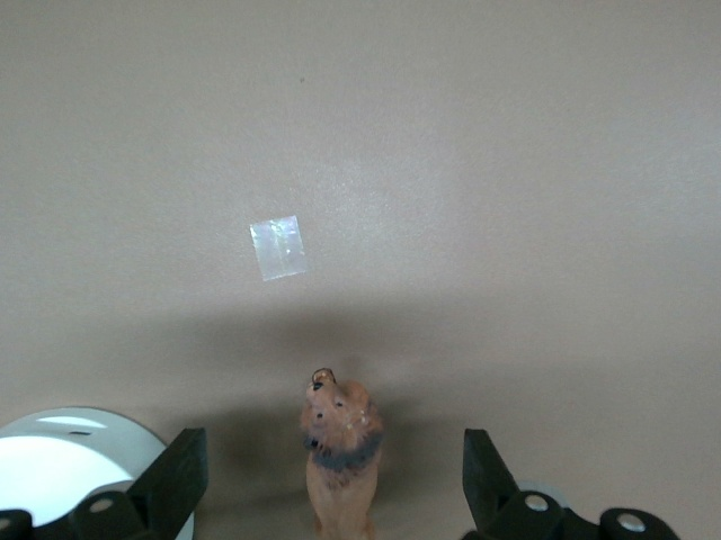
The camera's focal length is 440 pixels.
1. Where does the lion statue at (x=338, y=461) sit laterally compared with the fingertips? Use m.
right 0.001 m
2. vertical gripper-frame offset to the lion statue at (x=338, y=461)? Use m.
down 0.006 m
